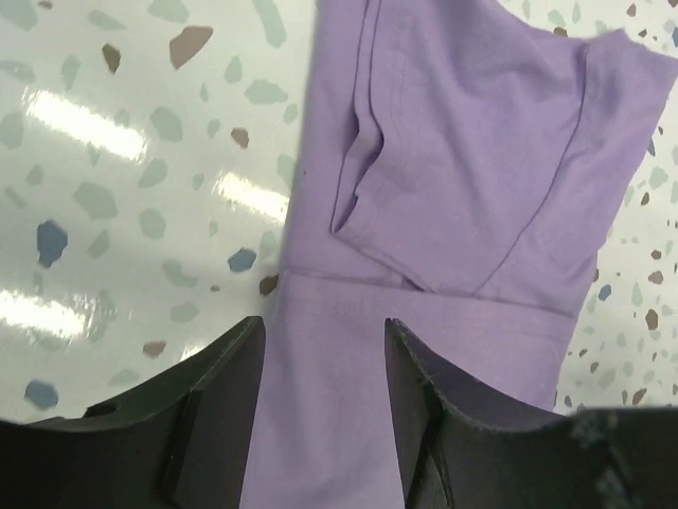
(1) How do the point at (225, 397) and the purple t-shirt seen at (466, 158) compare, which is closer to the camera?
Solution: The point at (225, 397)
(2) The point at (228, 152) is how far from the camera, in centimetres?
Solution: Roughly 21.6cm
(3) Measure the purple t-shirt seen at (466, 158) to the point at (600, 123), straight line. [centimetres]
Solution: Roughly 12.9cm
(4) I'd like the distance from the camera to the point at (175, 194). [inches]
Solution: Roughly 8.2in
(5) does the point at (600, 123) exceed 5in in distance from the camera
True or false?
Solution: True
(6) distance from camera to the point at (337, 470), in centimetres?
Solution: Roughly 26.1cm
